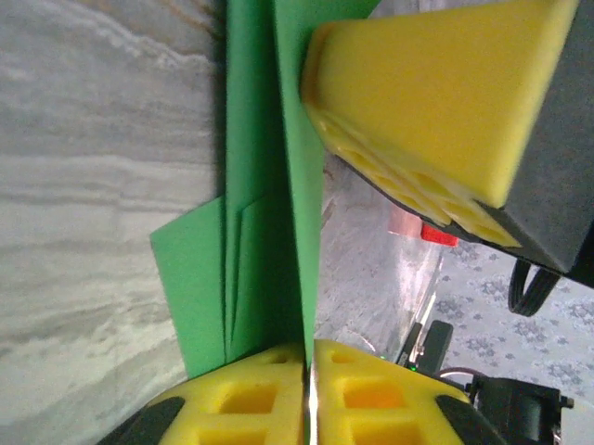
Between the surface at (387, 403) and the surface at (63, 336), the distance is 0.058 metres.
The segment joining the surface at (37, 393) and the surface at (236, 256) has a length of 0.037 metres.
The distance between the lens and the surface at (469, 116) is 0.060 metres.
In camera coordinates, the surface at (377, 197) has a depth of 0.164 metres.
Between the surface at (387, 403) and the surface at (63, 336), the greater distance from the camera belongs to the surface at (387, 403).
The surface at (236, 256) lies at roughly 0.072 metres from the camera.
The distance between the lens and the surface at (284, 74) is 0.064 metres.
